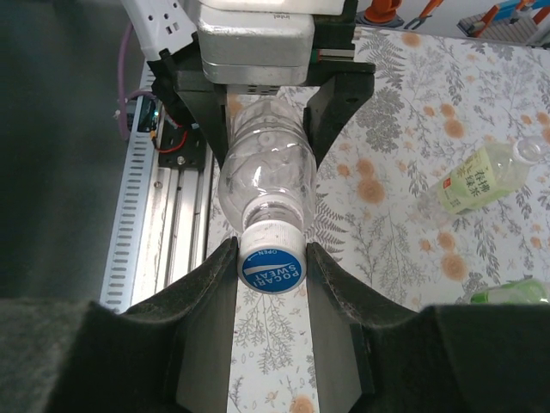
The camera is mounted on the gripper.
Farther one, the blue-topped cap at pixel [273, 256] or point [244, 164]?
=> Point [244, 164] sits farther back.
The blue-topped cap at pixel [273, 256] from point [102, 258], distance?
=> Roughly 40.8 centimeters in a straight line.
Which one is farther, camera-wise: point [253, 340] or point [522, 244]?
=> point [522, 244]
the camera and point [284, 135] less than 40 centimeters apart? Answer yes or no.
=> yes
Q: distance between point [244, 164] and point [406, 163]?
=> Straight line: 47.0 centimeters.
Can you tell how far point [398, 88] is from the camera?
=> Around 63.9 centimeters.
